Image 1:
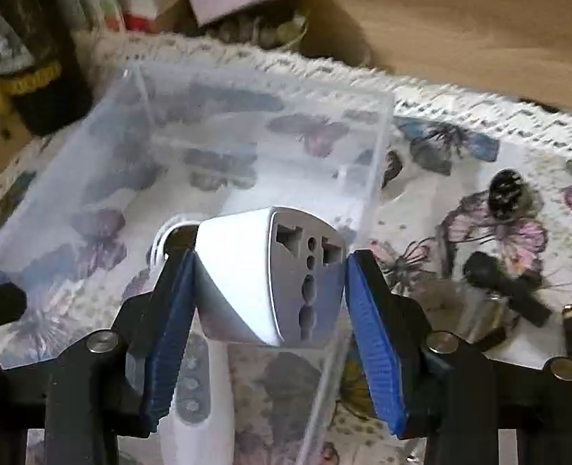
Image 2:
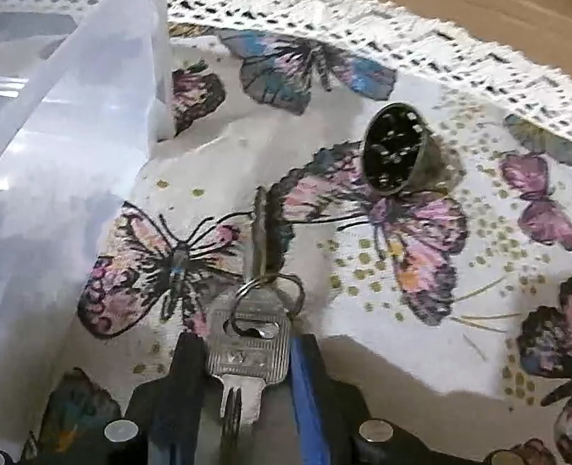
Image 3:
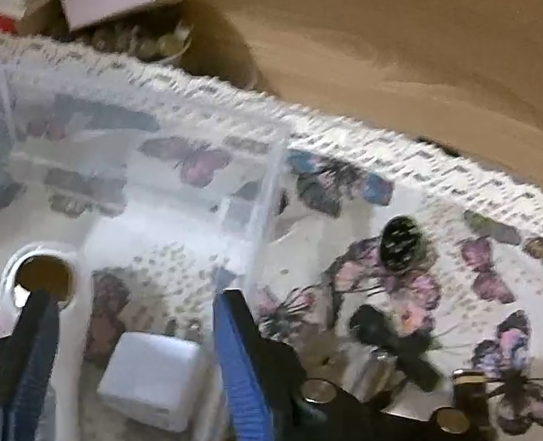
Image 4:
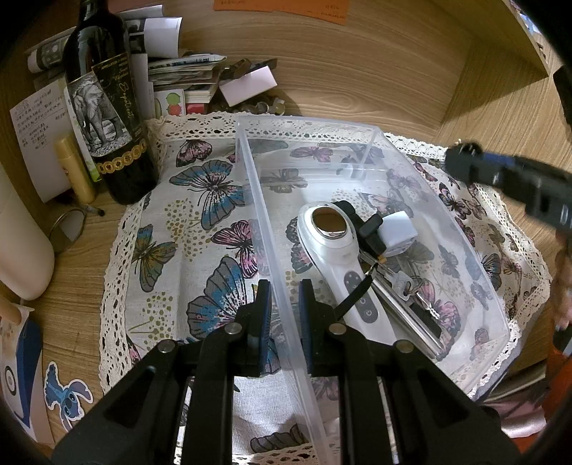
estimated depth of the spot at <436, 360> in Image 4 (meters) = 0.139
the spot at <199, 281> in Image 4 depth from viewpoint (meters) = 0.160
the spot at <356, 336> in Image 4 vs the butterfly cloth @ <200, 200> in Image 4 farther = butterfly cloth @ <200, 200> in Image 4
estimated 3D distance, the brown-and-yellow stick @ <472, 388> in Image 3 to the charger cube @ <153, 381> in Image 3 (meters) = 0.170
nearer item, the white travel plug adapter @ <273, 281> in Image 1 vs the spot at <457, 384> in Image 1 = spot at <457, 384> in Image 1
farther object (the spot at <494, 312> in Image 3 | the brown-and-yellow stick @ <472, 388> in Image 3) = spot at <494, 312> in Image 3
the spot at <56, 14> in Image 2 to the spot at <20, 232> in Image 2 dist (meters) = 0.084
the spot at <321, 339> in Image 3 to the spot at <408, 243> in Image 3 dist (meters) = 0.077
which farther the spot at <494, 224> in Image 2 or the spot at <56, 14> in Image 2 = spot at <494, 224> in Image 2
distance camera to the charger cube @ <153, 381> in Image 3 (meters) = 0.167
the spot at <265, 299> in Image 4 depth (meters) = 0.098
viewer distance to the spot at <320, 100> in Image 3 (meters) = 0.397
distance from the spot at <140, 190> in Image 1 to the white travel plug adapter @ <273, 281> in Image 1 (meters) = 0.197
